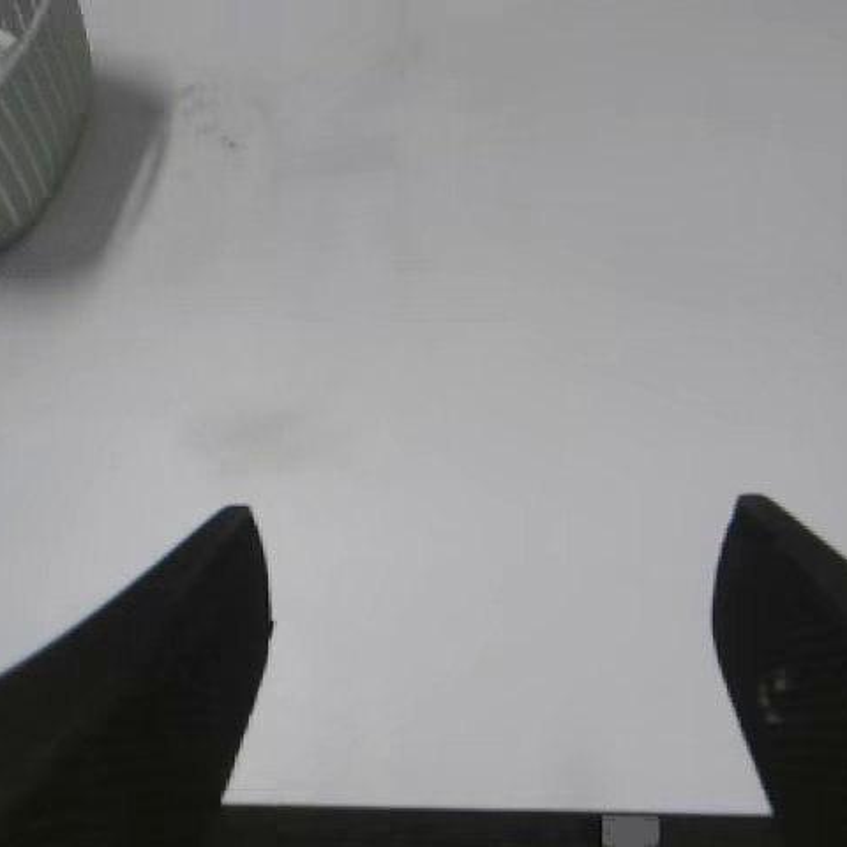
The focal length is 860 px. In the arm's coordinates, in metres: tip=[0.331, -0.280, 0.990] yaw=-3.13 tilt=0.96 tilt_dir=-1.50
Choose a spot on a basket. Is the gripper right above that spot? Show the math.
Basket: pixel (0, 124)
Where the gripper would land: (541, 770)
Error right in the image ≈ -0.217 m
Error up in the image ≈ 0.253 m
Image right, in the arm's axes = (cos(yaw), sin(yaw)) = (cos(-3.13), sin(-3.13)) = (-1.000, -0.012)
Image up, in the arm's axes = (-sin(yaw), cos(yaw)) = (0.012, -1.000)
Move = error right × image right + error up × image up = -0.217 × (-1.000, -0.012) + 0.253 × (0.012, -1.000) = (0.220, -0.250) m
New position = tip + move = (0.331, -0.280) + (0.220, -0.250) = (0.551, -0.530) m
Length of the move = √(0.220² + (-0.250)²) = 0.333 m
Lined up (within 0.02 m)? 0.333 ≥ 0.02, so no
